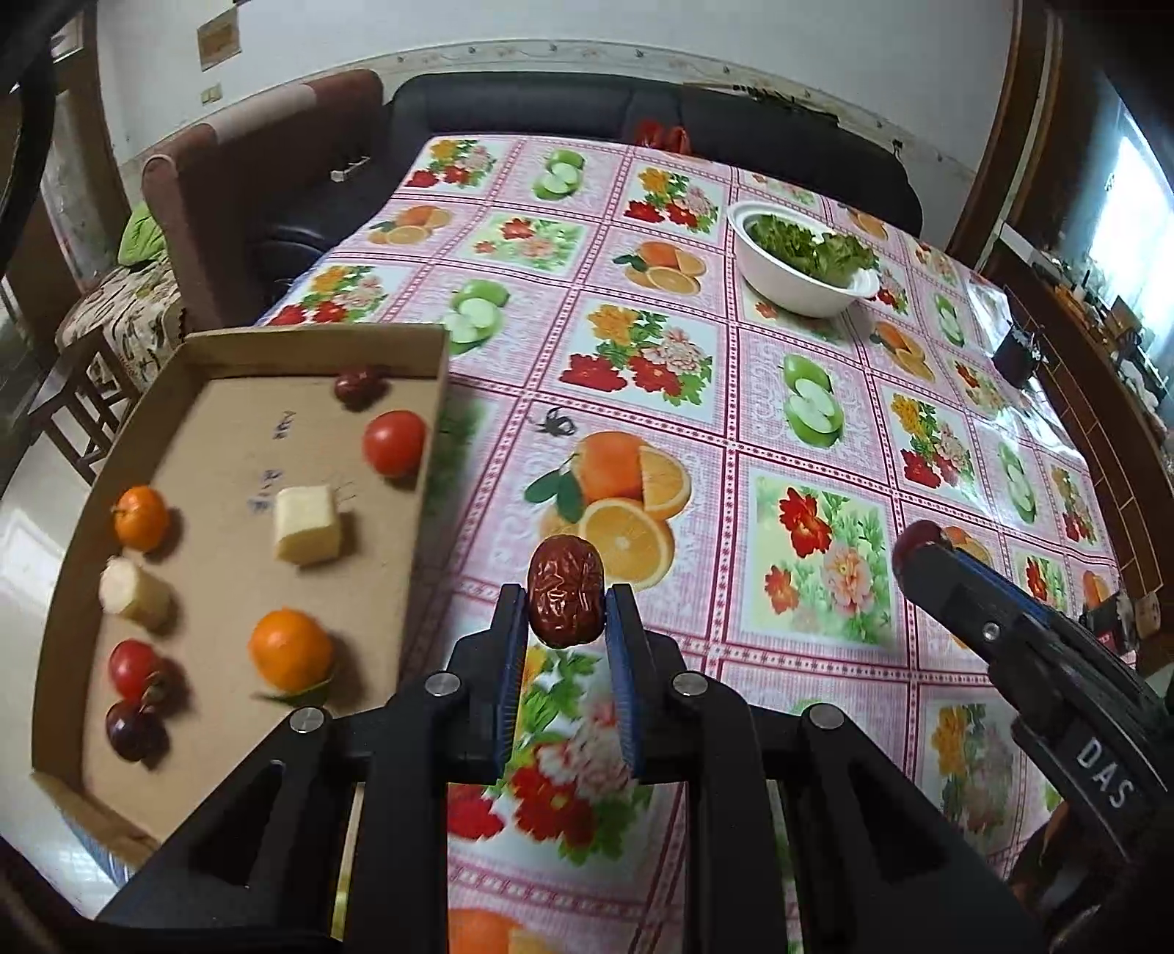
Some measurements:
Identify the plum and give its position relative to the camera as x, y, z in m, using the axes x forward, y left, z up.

(0.106, -0.108, -0.018)

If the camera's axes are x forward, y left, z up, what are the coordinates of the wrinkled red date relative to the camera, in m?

(0.112, -0.001, -0.031)

